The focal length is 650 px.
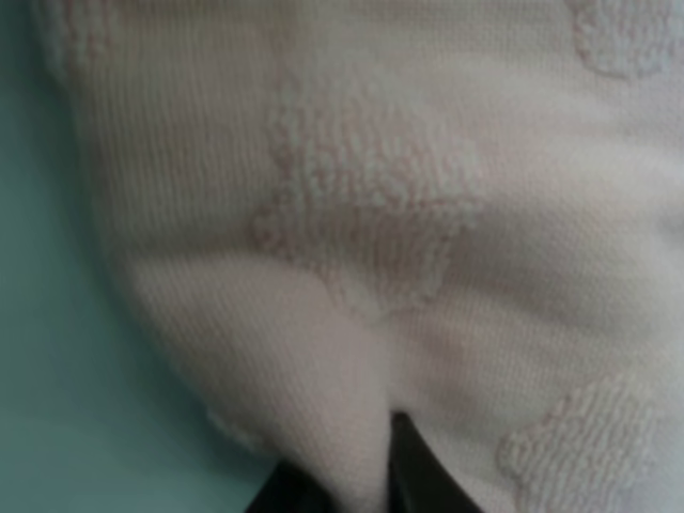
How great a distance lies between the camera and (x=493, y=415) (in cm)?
11.5

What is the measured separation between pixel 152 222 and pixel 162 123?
0.050 feet

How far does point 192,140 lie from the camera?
0.098 m

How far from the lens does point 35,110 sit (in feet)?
0.329

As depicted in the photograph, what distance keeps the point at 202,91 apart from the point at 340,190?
0.025 meters

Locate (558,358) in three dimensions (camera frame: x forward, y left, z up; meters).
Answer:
(0.115, -0.037, -0.017)

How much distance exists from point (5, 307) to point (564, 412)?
0.320ft

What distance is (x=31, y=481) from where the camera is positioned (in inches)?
4.80

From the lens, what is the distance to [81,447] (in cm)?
12.1

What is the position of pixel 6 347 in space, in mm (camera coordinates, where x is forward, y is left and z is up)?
(113, 58, -15)

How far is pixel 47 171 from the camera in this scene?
0.103 meters

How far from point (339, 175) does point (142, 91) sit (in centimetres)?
3.1

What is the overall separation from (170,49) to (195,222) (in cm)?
2.6

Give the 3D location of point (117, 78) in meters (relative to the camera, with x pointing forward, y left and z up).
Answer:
(0.096, 0.033, 0.026)

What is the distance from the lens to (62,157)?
0.103m

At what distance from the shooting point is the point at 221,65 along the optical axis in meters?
0.098

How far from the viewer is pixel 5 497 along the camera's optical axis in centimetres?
12.2

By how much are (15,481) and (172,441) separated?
0.097 feet
